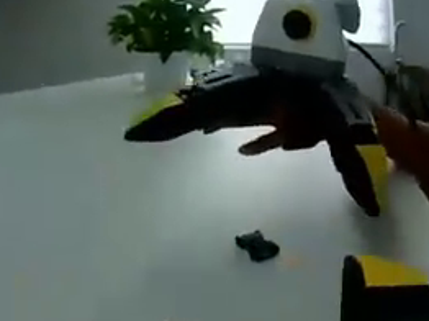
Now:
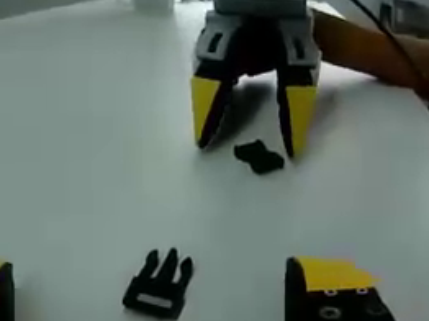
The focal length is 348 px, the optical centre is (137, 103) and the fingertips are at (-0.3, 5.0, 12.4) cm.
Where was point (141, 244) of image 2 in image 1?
[152, 319]
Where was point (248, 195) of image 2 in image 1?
[248, 276]
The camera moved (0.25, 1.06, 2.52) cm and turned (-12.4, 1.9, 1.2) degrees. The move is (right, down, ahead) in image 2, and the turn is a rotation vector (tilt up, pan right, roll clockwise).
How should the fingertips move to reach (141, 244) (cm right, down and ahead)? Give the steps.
Same point in image 1: (152, 319)
Lens distortion: too large to triangulate
Depth by eye ≈ 14.3 cm
Right of the camera ≈ 0.2 cm
Down from the camera ≈ 6.2 cm
Offset = (right, down, depth) − fingertips = (0.2, 6.2, 14.3) − (-0.3, 5.0, 12.4) = (0.5, 1.2, 1.9) cm
Would closing now pinch that exact spot? no
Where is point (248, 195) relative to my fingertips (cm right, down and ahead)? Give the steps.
Same point in image 1: (248, 276)
Lens distortion: too large to triangulate
Depth by eye ≈ 17.0 cm
Right of the camera ≈ 5.7 cm
Down from the camera ≈ 4.8 cm
Offset = (right, down, depth) − fingertips = (5.7, 4.8, 17.0) − (-0.3, 5.0, 12.4) = (6.0, -0.2, 4.6) cm
Would closing now pinch that exact spot? no
